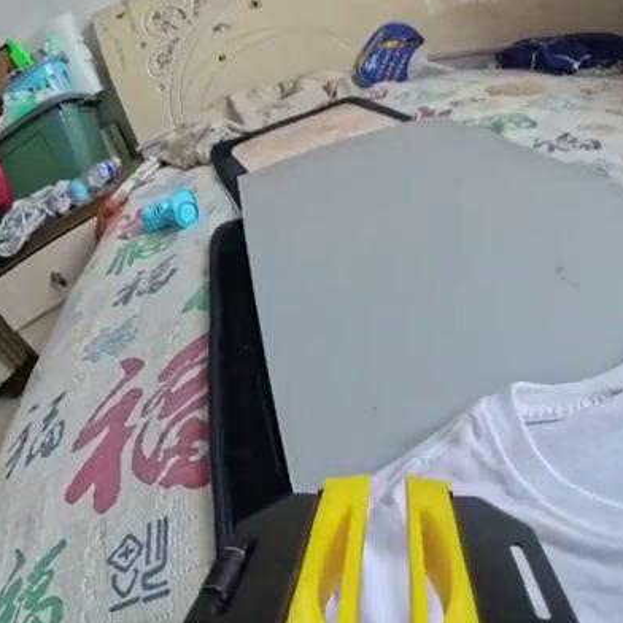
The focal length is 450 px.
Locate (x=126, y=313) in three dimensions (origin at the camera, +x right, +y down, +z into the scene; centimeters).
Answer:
(-37.8, -1.3, 90.4)

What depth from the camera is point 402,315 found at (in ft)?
1.810

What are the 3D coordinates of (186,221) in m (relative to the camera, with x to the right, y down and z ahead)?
(-0.330, -0.250, 1.211)

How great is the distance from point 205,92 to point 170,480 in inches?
93.72

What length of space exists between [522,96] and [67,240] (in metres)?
1.875

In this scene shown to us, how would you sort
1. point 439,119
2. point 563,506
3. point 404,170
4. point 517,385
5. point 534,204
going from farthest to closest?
1. point 439,119
2. point 404,170
3. point 534,204
4. point 517,385
5. point 563,506

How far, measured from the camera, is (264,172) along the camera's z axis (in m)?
1.371

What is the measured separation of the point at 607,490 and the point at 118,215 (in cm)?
171.3

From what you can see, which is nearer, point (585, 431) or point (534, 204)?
point (585, 431)

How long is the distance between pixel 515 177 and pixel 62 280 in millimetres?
1899

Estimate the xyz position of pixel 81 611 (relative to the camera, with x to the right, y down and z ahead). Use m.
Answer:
(-0.261, 0.287, 0.369)

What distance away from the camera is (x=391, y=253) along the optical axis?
0.695 meters

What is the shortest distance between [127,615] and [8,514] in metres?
0.352

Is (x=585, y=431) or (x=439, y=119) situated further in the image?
(x=439, y=119)

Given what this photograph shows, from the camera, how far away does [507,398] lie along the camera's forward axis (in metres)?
0.361

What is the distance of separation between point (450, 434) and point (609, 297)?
29.1cm

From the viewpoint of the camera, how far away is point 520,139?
3.487 feet

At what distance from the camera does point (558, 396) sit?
34.6 cm

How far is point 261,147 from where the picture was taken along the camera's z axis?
5.585 ft

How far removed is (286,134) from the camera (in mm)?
1744

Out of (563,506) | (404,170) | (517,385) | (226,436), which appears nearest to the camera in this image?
(563,506)

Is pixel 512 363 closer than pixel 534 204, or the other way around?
pixel 512 363

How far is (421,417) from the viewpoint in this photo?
1.335 ft
